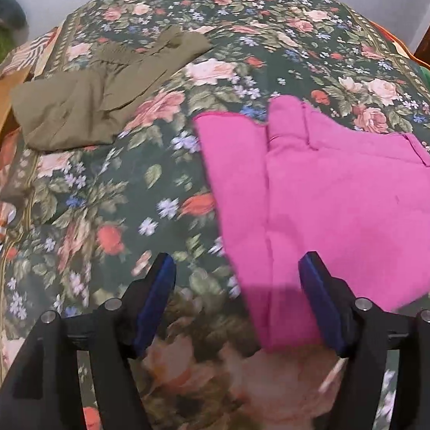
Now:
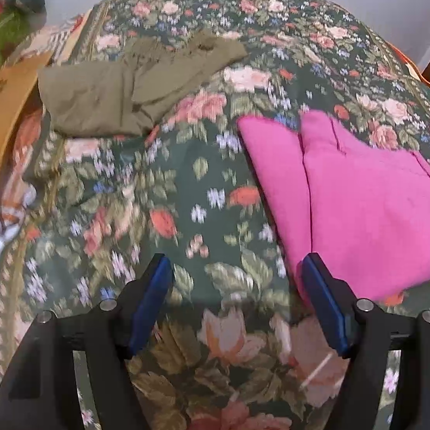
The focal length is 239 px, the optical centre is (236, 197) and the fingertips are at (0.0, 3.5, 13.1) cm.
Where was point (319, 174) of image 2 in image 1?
[281, 170]
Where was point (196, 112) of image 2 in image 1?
[152, 114]
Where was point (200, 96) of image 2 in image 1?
[159, 96]
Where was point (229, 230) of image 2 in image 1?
[180, 245]
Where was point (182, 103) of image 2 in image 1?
[142, 106]
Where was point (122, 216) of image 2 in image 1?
[78, 233]
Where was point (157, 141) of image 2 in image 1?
[113, 149]
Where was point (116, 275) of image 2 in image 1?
[75, 294]
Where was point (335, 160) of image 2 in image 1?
[302, 153]
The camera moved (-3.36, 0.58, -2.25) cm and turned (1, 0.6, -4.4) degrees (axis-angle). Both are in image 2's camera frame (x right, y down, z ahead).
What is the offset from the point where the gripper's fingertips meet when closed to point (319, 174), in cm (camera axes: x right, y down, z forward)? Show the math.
In image 1: (281, 170)
Lens distortion: small
Corrected for the turn = (281, 170) rotated by (-1, -0.6, 4.4) degrees = (280, 178)
Disparity in x = 280 - 319 = -39 px
Pixels from centre = 280 - 236 = 44 px
Depth = (focal length × move right - pixels from centre × move ahead) / disparity = (239 × (-3.36) - 44 × (-2.25)) / (-39) = (-803.04 - (-99)) / (-39) = -704.04 / (-39) = 18.1 cm
Right of the camera ≈ 6.5 cm
Down from the camera ≈ -1.8 cm
Offset = (right, down, depth) - fingertips = (6.5, -1.8, 18.1) - (0.0, 3.5, 13.1) = (6.5, -5.3, 5.0) cm
Is that point where the fingertips would close? no
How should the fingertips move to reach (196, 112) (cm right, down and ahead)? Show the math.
In image 1: (152, 114)
Lens distortion: too large to triangulate
Depth ≈ 22.1 cm
Right of the camera ≈ -3.9 cm
Down from the camera ≈ -8.3 cm
Offset = (right, down, depth) - fingertips = (-3.9, -8.3, 22.1) - (0.0, 3.5, 13.1) = (-3.9, -11.8, 9.0) cm
Is that point where the fingertips would close? no
